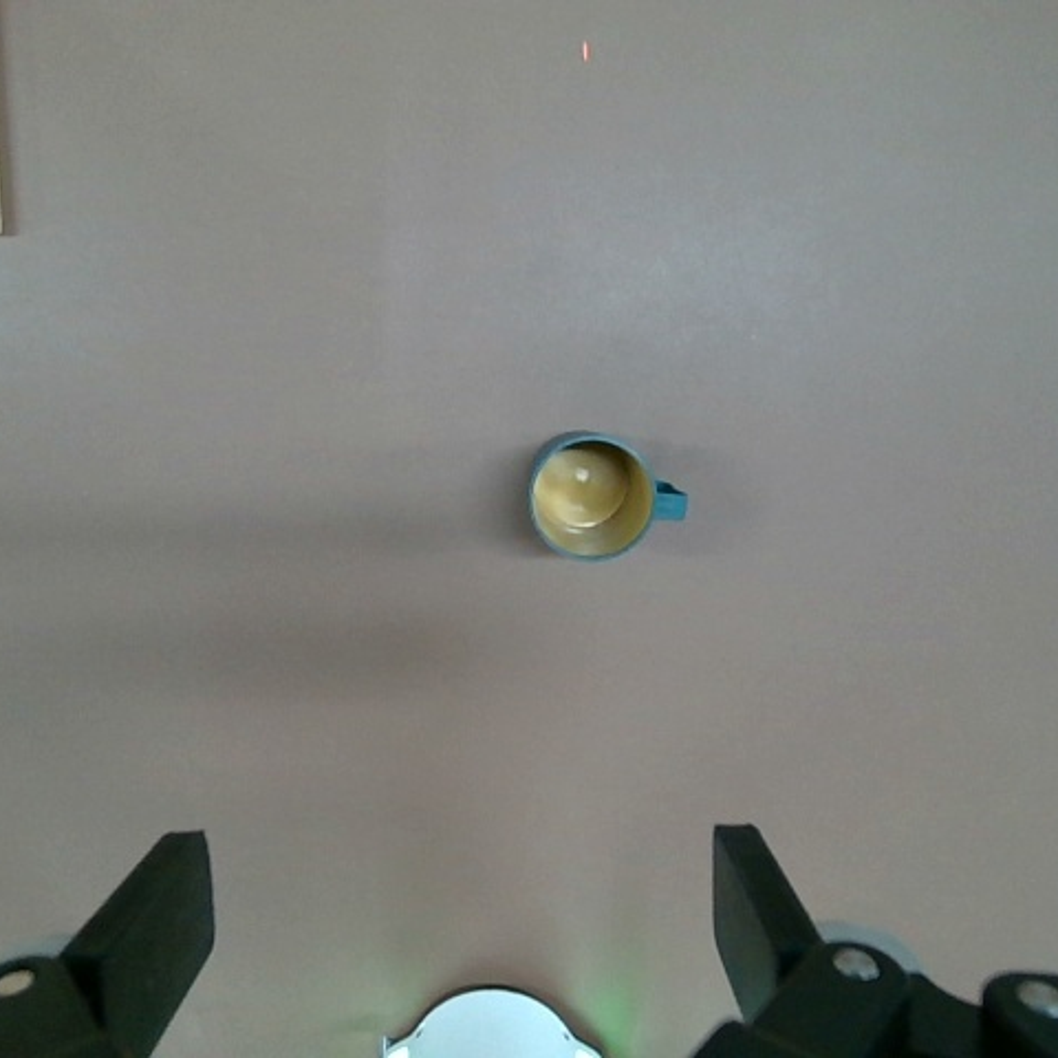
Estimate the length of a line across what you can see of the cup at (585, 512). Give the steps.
True size ≈ 9.0 cm
Opposite edges: (554, 548), (637, 454)
Size in pixels = √((637 − 554)² + (548 − 454)²) = 125 px
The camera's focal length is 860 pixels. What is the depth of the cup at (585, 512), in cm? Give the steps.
Depth = focal length × true size / size in pixels = 860 × 9.0 / 125 = 61.9 cm
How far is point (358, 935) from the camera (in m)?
0.710
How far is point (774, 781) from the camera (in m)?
0.683
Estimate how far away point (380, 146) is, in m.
0.599
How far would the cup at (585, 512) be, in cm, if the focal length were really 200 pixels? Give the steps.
Depth = focal length × true size / size in pixels = 200 × 9.0 / 125 = 14.4 cm
